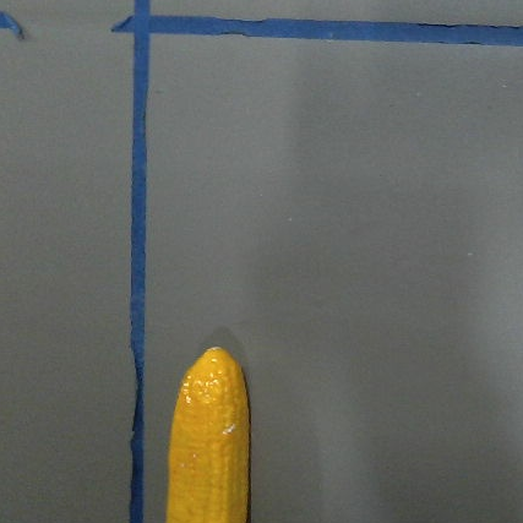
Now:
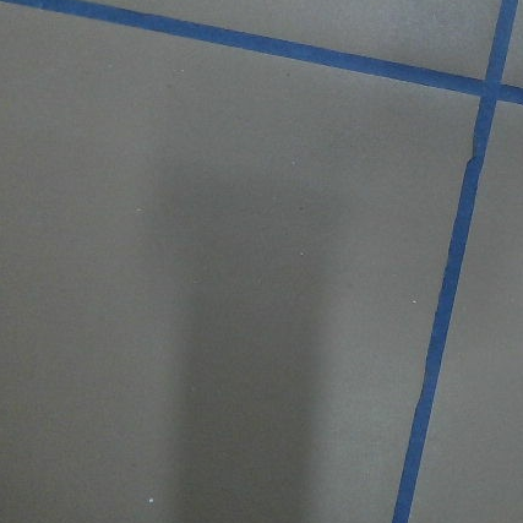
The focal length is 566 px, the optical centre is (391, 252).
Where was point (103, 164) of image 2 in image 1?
[423, 207]
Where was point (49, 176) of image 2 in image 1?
[364, 228]
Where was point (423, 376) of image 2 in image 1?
out of view
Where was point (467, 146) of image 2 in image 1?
out of view
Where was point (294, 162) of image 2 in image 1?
out of view
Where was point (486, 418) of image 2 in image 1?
out of view
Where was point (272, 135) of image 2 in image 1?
out of view
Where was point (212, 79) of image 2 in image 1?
out of view
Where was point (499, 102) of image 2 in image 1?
out of view
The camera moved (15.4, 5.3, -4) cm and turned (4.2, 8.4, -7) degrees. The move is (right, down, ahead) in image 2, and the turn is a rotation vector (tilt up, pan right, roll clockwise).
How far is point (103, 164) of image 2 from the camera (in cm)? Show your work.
Same point in image 1: (423, 207)
Lens distortion: small
With the camera's turn undone = (423, 207) rotated by (-4.2, -8.4, 7) degrees = (343, 248)
Disparity in x = 343 - 103 = 240 px
Pixels from centre = 343 - 391 = -48 px
Depth = (focal length × move right - pixels from centre × move ahead) / disparity = (566 × 15.4 - (-48) × (-4)) / 240 = (8716.4 - 192) / 240 = 8524.4 / 240 = 35.5 cm
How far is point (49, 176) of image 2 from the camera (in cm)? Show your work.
Same point in image 1: (364, 228)
Lens distortion: small
With the camera's turn undone = (364, 228) rotated by (-4.2, -8.4, 7) degrees = (281, 261)
Disparity in x = 281 - 49 = 232 px
Pixels from centre = 281 - 391 = -110 px
Depth = (focal length × move right - pixels from centre × move ahead) / disparity = (566 × 15.4 - (-110) × (-4)) / 232 = (8716.4 - 440) / 232 = 8276.4 / 232 = 35.7 cm
